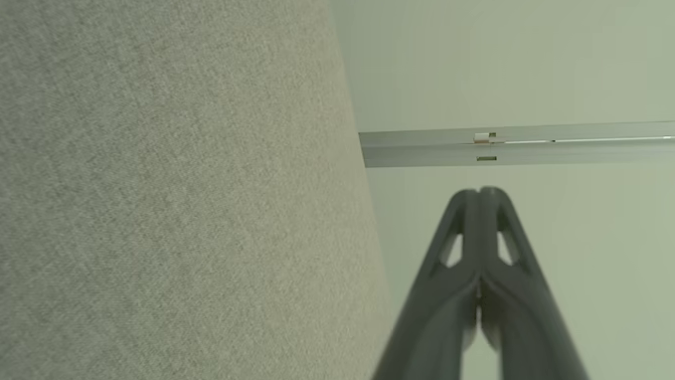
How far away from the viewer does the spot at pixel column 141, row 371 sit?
about 219 mm
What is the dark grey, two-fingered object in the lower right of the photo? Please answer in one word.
Gripper
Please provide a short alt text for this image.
Robot gripper near pale panels
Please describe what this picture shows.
The picture shows a dark grey two-fingered gripper in front of a pale panelled surface crossed by a silver metal strip, with a large grey, fabric-like textured surface on the left.
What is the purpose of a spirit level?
A spirit level is used to check whether a surface is horizontal or vertical.
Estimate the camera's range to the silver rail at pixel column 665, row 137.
about 683 mm
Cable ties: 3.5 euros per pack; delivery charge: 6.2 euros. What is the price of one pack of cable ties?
One pack of cable ties costs 3.5 euros.
